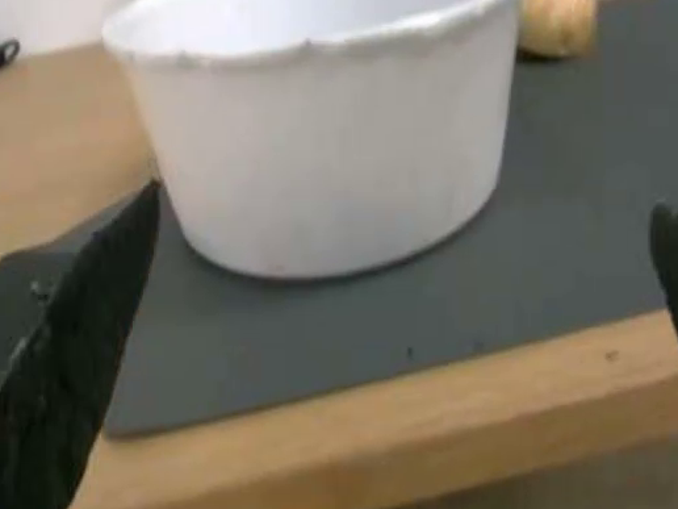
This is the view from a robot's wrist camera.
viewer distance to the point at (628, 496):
1.19 m
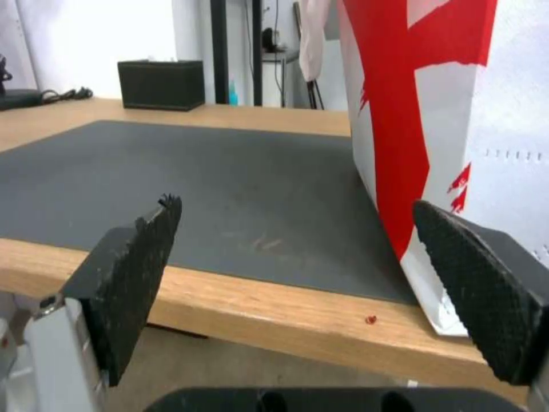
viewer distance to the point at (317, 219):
0.33 m
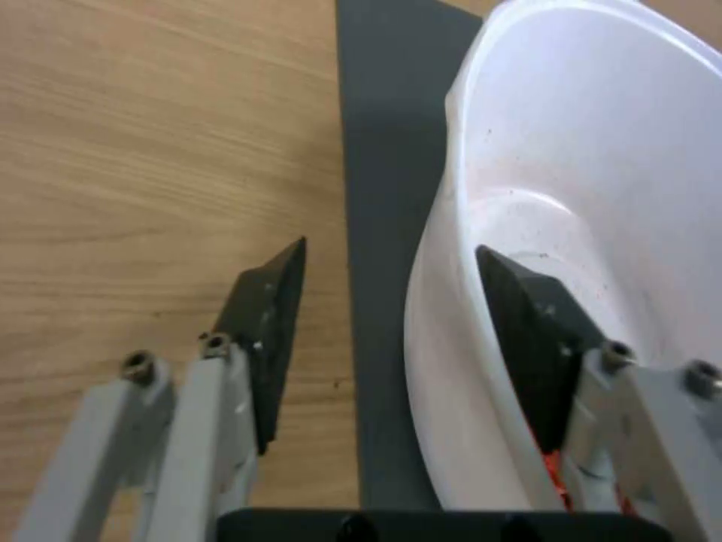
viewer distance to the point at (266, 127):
0.21 m
